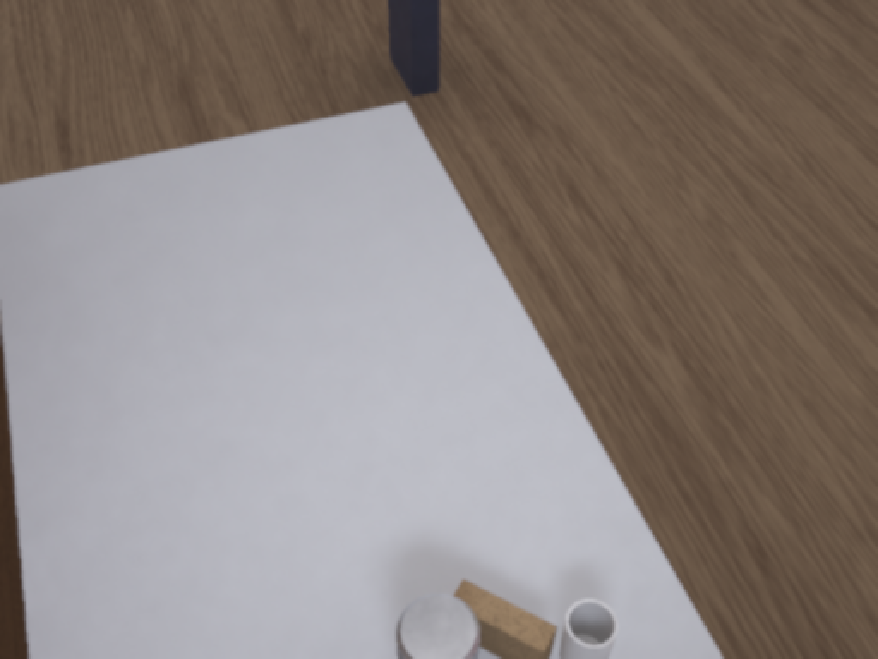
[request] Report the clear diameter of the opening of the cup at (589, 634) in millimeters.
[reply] 42
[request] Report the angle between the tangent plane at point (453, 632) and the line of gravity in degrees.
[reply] 90
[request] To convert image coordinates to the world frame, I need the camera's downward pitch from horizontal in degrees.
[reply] 48
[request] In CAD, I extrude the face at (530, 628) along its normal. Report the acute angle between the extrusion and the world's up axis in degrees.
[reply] 0
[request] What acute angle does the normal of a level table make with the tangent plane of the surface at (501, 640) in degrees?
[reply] 1
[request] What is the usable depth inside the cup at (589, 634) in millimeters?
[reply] 67
